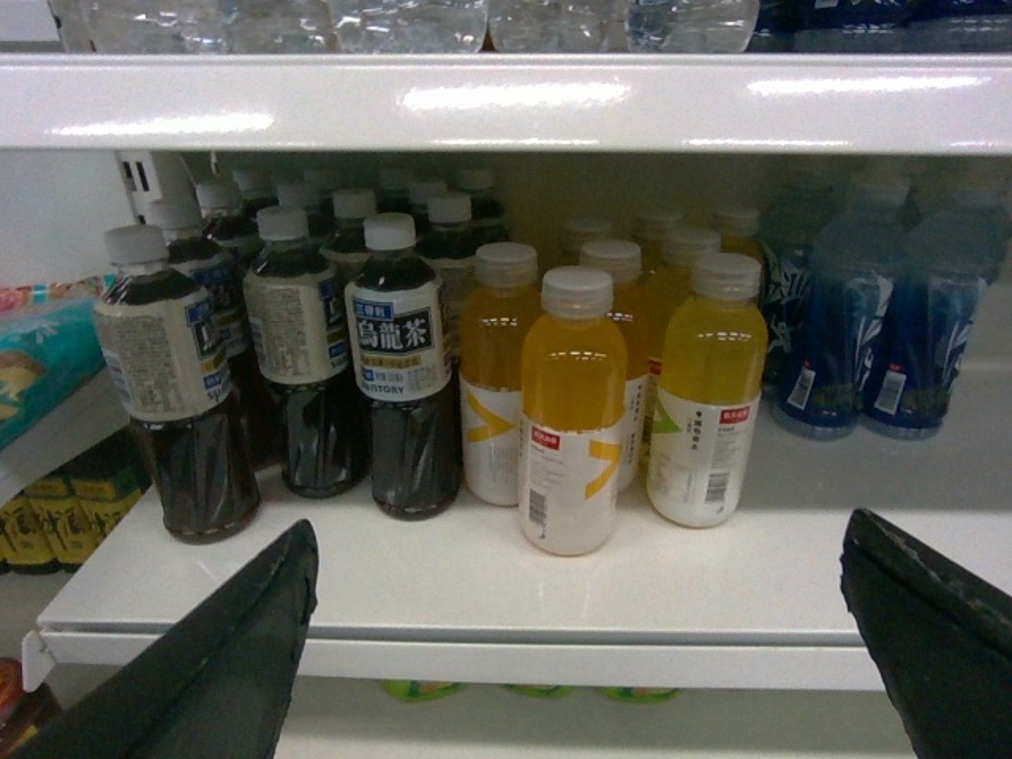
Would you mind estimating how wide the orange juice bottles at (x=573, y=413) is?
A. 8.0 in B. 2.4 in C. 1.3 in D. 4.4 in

B. 2.4 in

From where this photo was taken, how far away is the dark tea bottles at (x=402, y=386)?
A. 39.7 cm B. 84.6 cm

A. 39.7 cm

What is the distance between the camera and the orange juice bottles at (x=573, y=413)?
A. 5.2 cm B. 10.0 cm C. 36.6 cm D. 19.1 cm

C. 36.6 cm

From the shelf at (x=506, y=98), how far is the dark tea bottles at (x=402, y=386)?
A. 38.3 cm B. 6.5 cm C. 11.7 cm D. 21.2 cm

D. 21.2 cm

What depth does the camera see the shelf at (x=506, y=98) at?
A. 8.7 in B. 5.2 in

A. 8.7 in

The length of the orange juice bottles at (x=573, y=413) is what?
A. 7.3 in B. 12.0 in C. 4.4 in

A. 7.3 in

